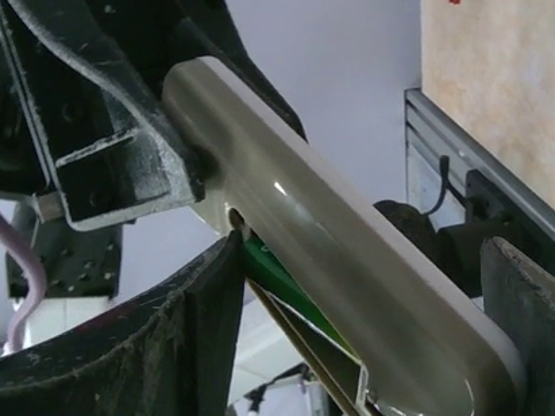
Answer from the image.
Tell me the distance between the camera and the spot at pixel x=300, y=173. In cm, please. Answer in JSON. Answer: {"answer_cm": 12.7}
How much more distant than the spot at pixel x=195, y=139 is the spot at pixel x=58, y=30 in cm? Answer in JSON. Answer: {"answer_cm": 3.1}
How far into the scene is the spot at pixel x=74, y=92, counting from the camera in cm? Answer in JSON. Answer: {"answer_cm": 20.6}
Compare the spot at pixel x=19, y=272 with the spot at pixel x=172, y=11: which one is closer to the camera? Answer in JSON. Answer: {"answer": "spot at pixel x=172, y=11"}
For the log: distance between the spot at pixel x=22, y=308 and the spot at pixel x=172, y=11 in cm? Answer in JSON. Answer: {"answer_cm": 22.2}
